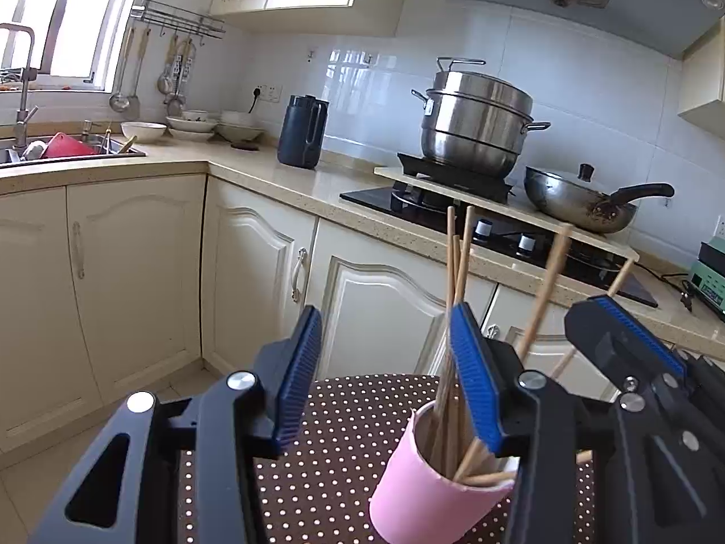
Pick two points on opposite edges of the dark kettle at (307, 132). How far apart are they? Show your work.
Physical size ≈ 13.4 cm
Opposite edges: (282, 127), (323, 135)
Size in pixels = sqrt((323 - 282)^2 + (135 - 127)^2) = 42 px
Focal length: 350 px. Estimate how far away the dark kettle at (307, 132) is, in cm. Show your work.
Depth = focal length * physical size / size in pixels = 350 * 13.4 / 42 = 111.7 cm
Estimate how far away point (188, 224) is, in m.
0.877
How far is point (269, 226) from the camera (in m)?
0.824
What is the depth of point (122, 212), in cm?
66.9
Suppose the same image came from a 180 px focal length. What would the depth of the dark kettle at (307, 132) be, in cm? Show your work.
Depth = focal length * physical size / size in pixels = 180 * 13.4 / 42 = 57.4 cm
